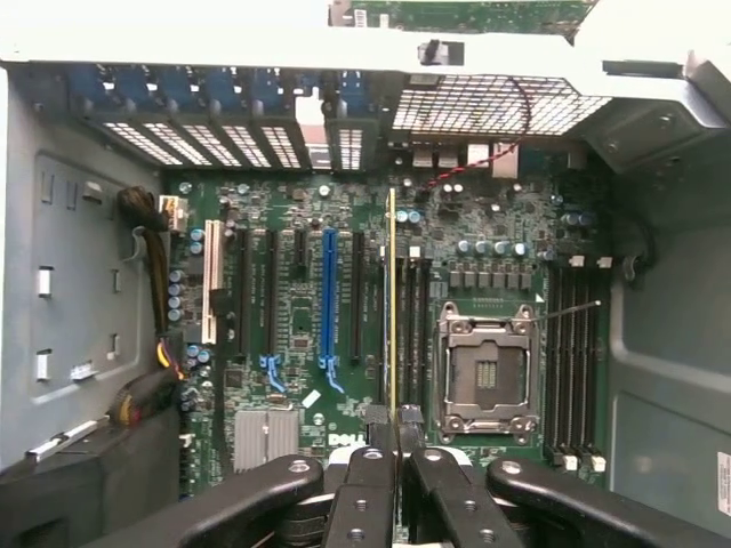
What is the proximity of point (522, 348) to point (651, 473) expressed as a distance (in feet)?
0.358

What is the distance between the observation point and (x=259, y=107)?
21.6 cm

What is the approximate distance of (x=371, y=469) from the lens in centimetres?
10.2

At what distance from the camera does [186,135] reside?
0.812 feet

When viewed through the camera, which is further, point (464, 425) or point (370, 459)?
point (464, 425)

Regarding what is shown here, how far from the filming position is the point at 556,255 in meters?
0.331

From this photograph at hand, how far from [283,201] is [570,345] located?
234 millimetres

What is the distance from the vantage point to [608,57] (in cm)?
19.6

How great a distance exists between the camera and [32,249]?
19.5 cm

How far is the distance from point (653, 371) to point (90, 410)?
1.107 ft

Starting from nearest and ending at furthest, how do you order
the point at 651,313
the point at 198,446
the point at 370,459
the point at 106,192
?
the point at 370,459 < the point at 106,192 < the point at 651,313 < the point at 198,446

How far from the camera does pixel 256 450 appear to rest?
1.033 feet

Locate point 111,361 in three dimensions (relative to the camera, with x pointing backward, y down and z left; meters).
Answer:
(-0.263, 0.048, 0.149)

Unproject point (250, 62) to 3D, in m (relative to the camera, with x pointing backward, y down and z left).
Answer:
(-0.176, -0.086, 0.045)

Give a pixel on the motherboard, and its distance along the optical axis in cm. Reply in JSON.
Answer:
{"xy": [291, 377], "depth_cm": 32.5}

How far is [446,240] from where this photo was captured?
329mm

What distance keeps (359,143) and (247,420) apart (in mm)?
203

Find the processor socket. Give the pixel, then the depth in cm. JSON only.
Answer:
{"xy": [489, 370], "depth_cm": 32.6}

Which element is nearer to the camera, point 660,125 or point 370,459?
point 370,459

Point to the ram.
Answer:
(391, 296)
